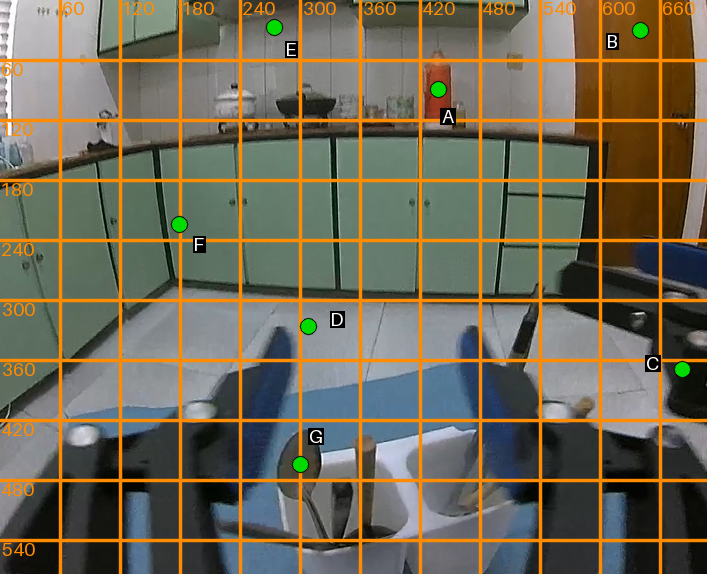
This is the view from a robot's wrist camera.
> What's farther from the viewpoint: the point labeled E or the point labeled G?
The point labeled E.
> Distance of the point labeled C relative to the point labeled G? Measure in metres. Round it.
About 0.2 m.
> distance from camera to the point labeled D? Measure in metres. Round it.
About 1.7 m.
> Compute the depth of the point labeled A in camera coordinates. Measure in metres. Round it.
About 1.5 m.
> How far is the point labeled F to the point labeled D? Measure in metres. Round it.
About 0.9 m.
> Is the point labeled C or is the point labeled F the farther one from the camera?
The point labeled F.
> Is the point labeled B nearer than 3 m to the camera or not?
Yes.
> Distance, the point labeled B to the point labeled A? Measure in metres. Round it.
About 1.4 m.
